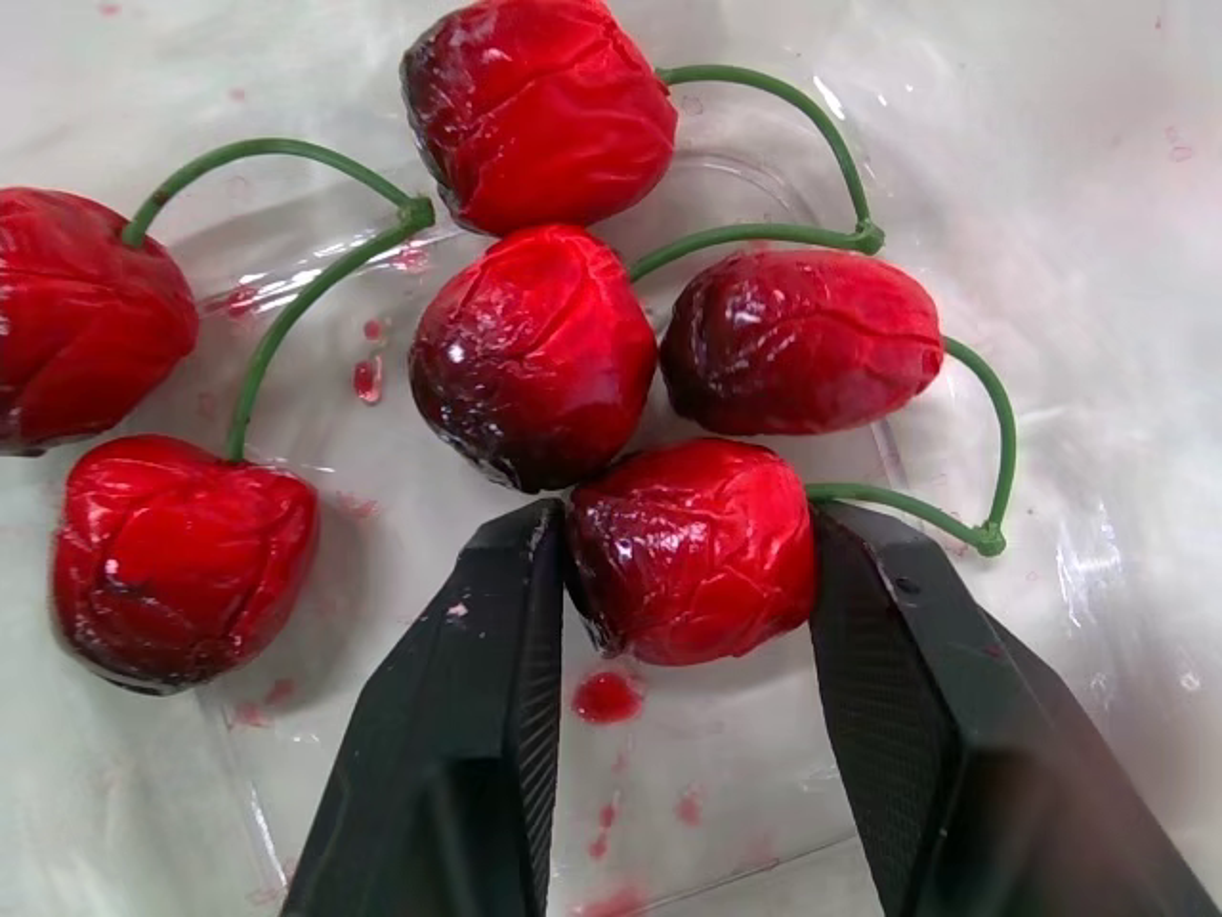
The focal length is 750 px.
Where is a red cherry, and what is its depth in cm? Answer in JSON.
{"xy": [694, 535], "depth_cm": 8.1}
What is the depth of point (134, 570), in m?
0.085
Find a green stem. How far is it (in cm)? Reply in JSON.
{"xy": [226, 153], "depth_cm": 10.4}
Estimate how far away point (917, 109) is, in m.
0.107
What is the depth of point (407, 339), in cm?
10.6
